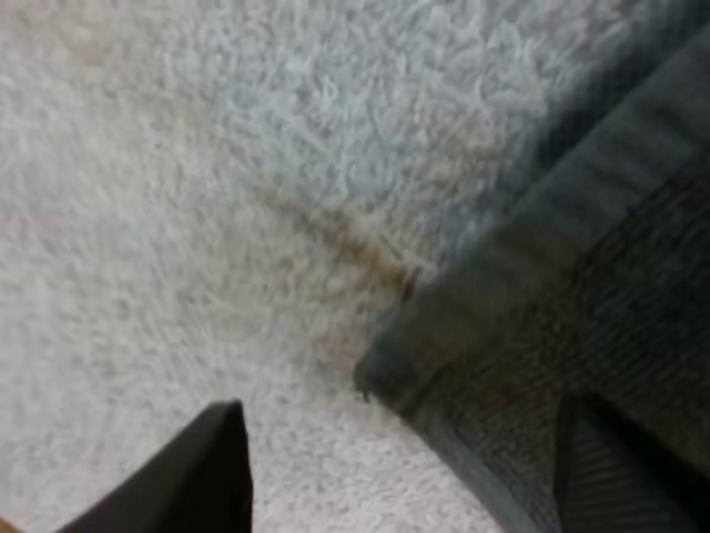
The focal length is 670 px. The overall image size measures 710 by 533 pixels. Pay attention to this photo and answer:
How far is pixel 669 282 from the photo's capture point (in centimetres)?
10.8

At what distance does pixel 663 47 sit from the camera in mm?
103

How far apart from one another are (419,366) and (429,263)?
20 millimetres

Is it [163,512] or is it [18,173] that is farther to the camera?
[18,173]

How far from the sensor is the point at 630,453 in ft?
0.263

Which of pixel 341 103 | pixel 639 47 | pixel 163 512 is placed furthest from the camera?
pixel 341 103

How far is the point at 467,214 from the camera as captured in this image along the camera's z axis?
0.117m

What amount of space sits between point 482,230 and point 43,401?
0.429ft

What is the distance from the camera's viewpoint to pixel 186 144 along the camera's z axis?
0.454ft

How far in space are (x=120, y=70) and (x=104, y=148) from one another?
0.017m

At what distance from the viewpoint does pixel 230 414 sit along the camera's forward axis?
0.096 meters

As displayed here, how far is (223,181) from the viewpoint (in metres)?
0.139

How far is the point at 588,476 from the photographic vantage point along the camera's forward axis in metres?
0.092

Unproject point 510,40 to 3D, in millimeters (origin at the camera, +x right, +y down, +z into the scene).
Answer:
(25, -40, 114)

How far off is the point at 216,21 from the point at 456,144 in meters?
0.051

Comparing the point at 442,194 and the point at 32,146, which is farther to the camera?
the point at 32,146

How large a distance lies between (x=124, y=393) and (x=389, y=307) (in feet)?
0.270

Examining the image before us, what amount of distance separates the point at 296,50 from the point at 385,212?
3.4 cm

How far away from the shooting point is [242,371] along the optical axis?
0.518 feet

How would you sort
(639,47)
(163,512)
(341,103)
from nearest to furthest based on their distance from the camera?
(163,512)
(639,47)
(341,103)

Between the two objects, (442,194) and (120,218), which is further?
(120,218)

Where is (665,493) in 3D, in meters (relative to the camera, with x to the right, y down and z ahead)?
(0.032, 0.023, 0.072)

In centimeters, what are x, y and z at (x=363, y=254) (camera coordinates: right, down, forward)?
(0.0, -0.4, 13.3)
